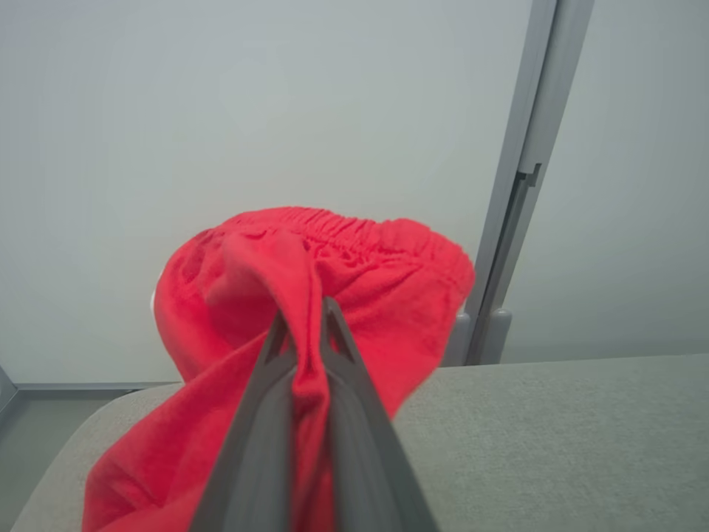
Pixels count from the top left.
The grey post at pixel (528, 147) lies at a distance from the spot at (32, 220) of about 28.2 in.
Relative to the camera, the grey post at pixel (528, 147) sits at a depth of 21.1 in.
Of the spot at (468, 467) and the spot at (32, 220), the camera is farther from the spot at (32, 220).
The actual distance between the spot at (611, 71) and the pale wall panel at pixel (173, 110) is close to 22.0 in.
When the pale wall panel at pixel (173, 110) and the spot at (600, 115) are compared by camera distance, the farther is the spot at (600, 115).
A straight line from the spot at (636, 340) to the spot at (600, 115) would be 18.1 in long.
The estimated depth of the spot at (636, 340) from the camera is 29.1 in.
